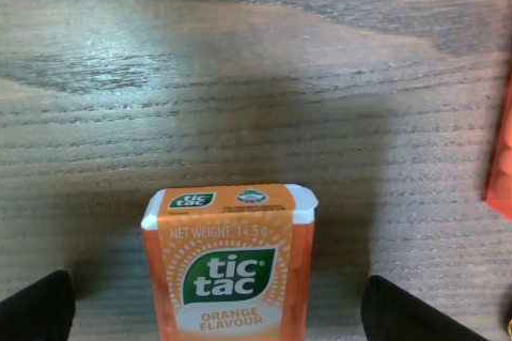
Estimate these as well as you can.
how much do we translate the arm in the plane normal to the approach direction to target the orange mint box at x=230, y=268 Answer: Right 0.5 cm, up 1.8 cm.
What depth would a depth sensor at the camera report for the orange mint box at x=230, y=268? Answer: 8.0 cm.
